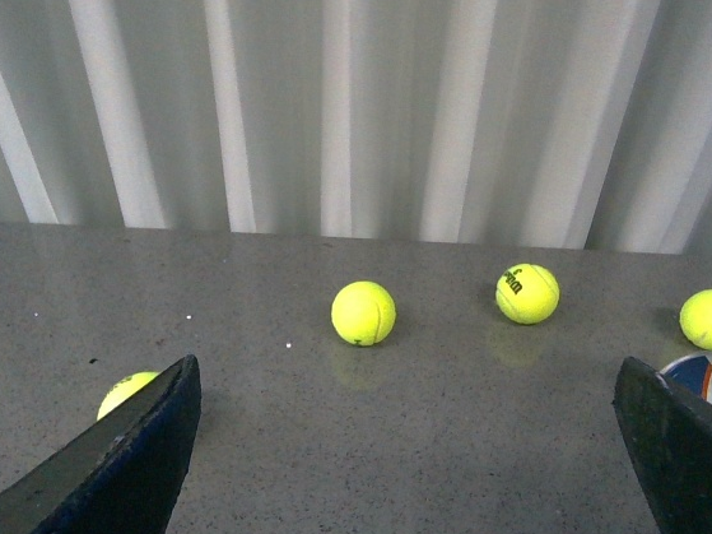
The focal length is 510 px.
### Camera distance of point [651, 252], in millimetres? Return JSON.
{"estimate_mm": 757}

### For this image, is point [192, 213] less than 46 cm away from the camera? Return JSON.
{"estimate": false}

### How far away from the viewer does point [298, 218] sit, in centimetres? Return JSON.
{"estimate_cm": 75.2}

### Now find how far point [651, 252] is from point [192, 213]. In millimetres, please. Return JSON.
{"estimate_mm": 689}

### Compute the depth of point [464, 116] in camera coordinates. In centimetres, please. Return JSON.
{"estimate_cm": 65.1}

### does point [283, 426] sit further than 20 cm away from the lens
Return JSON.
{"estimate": true}

